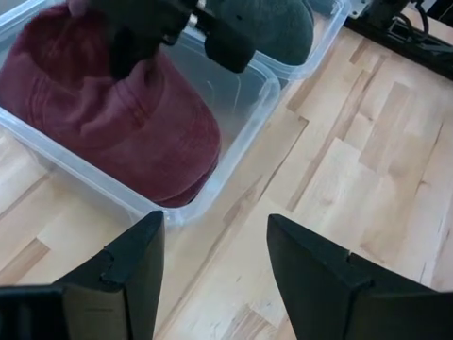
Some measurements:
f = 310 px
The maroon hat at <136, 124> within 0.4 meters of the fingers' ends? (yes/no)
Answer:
Yes
